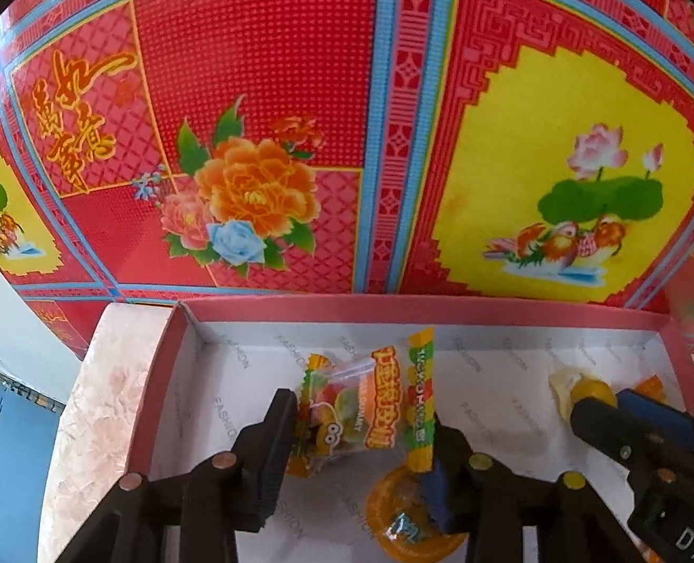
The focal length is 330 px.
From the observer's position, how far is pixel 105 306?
161mm

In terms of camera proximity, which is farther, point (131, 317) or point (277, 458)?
point (131, 317)

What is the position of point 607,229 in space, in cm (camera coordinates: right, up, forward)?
(10.3, 2.4, 9.7)

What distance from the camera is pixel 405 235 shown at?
11.4cm

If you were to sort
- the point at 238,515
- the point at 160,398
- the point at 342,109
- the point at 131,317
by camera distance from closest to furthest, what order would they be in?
the point at 238,515, the point at 342,109, the point at 160,398, the point at 131,317

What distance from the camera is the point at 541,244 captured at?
10.9 centimetres

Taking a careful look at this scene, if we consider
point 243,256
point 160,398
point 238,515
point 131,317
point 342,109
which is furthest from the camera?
point 131,317

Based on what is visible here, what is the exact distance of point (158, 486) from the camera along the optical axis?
60mm

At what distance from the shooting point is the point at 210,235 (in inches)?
4.61

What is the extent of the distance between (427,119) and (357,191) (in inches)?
1.28

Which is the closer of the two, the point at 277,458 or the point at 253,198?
the point at 277,458

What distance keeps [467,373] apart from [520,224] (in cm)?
7.1

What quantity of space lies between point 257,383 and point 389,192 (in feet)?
0.303

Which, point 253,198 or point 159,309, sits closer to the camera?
point 253,198

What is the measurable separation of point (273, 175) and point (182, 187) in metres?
0.034

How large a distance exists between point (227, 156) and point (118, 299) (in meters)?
0.127

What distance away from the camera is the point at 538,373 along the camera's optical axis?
0.441ft

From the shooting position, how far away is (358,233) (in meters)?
0.114

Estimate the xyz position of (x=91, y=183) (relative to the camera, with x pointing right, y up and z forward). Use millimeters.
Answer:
(-100, 42, 93)

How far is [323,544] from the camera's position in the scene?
87 mm

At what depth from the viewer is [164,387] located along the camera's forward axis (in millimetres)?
104

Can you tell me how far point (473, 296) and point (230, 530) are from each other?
4.63 inches

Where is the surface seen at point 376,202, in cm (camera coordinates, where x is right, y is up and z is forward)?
(0.9, 2.6, 10.4)
